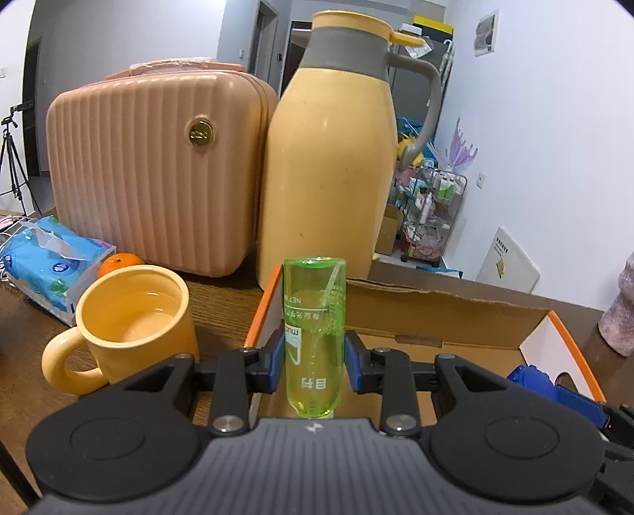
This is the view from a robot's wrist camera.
Tell me: the translucent green bottle seen at (x=314, y=337) or the yellow mug seen at (x=133, y=317), which is nearer the camera?

I'd say the translucent green bottle.

Which of pixel (x=302, y=401) or pixel (x=546, y=351) is the shorter distance from the camera?

That would be pixel (x=302, y=401).

Is pixel (x=135, y=313) nearer the camera than pixel (x=466, y=147) is?

Yes.

